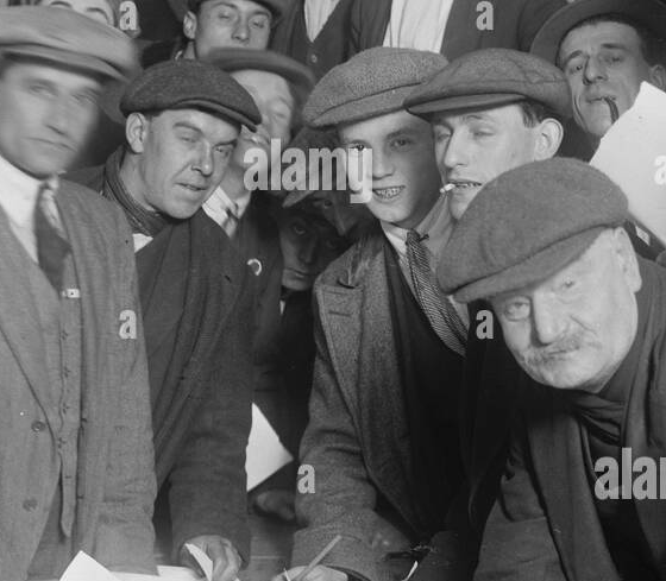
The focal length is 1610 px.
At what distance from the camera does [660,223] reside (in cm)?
356

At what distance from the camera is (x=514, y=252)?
2563 millimetres

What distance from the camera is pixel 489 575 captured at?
2.95m

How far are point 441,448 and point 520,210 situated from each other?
1463 millimetres

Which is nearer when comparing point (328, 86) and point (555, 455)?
point (555, 455)

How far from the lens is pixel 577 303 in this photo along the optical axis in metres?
2.66

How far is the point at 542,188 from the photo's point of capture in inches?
103

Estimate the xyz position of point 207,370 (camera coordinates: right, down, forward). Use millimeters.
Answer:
(-338, 214, 4339)

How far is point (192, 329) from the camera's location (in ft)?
14.3

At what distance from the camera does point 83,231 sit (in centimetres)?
405

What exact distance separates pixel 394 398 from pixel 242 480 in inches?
20.5

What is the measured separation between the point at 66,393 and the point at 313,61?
165 cm

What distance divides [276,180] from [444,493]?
1.15 metres

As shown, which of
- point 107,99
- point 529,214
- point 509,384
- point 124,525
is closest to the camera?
point 529,214

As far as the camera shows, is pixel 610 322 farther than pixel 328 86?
No

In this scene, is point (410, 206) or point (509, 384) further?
point (410, 206)

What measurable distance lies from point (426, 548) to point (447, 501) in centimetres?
29

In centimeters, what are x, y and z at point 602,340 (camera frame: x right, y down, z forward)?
(45, 8, 268)

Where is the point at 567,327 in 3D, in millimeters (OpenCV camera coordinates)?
(387, 60, 2663)

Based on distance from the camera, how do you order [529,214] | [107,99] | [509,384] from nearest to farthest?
1. [529,214]
2. [509,384]
3. [107,99]

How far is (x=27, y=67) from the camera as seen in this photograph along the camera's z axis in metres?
4.40

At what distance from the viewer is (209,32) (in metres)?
5.13

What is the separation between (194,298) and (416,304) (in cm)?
73
